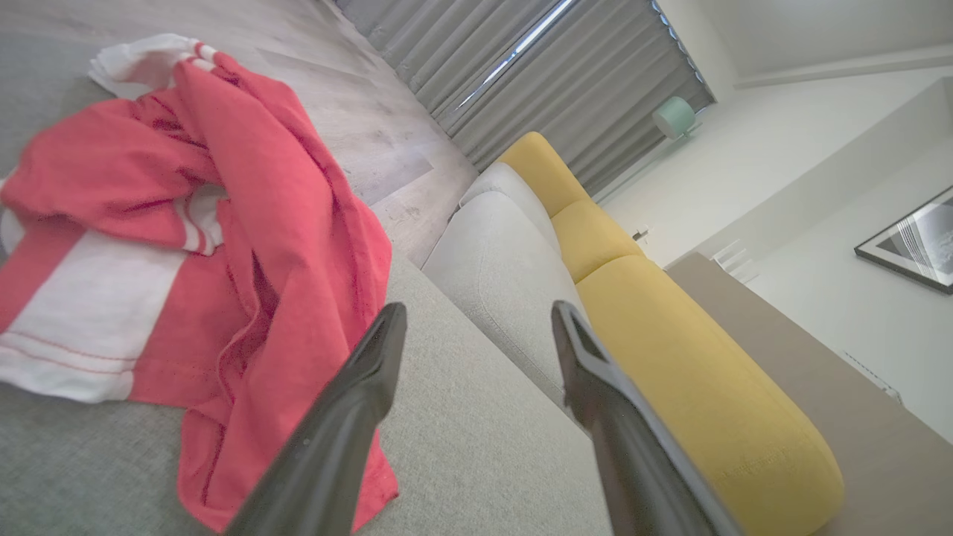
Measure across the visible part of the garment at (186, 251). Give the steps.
True span ~ 16.2 cm
Opposite edges: (81, 400), (296, 97)
Span in pixels = sqrt((296 - 81)**2 + (400 - 97)**2) = 372 px
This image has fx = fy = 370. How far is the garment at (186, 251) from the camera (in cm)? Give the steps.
Depth = focal length * true span / span in pixels = 370 * 16.2 / 372 = 16.1 cm
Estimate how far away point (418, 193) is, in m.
1.771
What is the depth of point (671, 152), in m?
3.015
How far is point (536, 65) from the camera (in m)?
3.187
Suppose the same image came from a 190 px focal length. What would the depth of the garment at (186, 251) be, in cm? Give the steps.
Depth = focal length * true span / span in pixels = 190 * 16.2 / 372 = 8.3 cm
